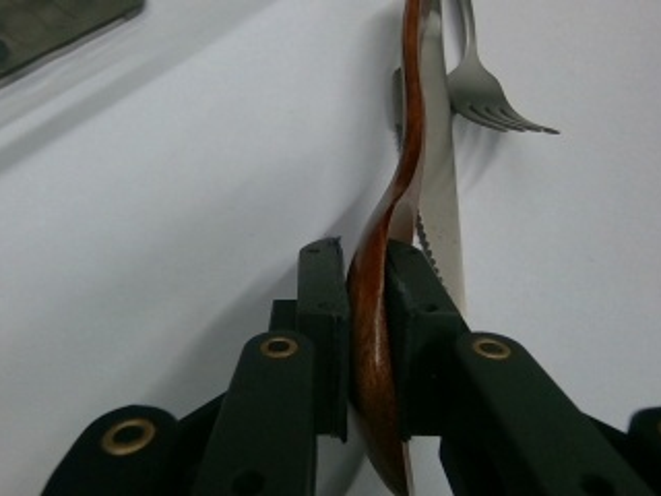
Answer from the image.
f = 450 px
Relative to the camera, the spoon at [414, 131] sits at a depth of 0.120 metres.
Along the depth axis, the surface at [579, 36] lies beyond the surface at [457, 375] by 0.135 metres.
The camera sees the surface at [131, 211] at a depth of 0.131 metres.
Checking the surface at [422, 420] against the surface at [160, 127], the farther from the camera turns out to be the surface at [160, 127].
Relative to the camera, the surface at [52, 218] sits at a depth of 0.127 metres.
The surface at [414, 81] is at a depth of 0.143 metres.
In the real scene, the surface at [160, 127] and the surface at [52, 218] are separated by 0.045 metres, point to point.
